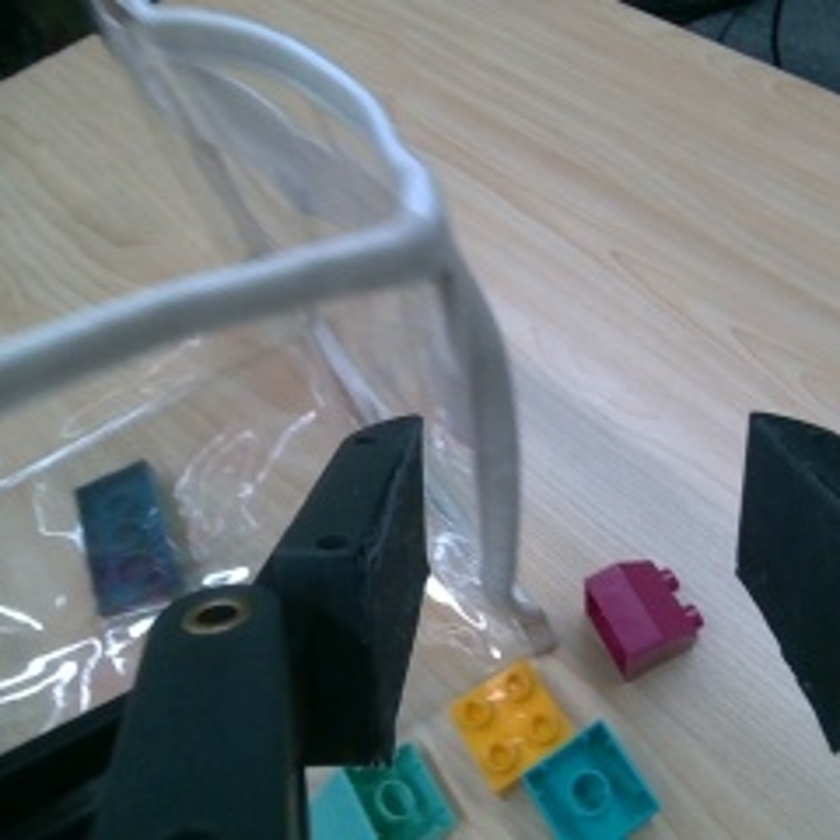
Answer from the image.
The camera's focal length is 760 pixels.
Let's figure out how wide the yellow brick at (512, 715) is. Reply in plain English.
Around 0.03 metres across.
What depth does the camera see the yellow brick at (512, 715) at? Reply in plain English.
I'd estimate 0.25 metres.
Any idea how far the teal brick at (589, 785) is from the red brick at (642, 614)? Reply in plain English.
~0.06 metres
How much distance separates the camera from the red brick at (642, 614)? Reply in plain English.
It's roughly 0.25 metres from the lens.
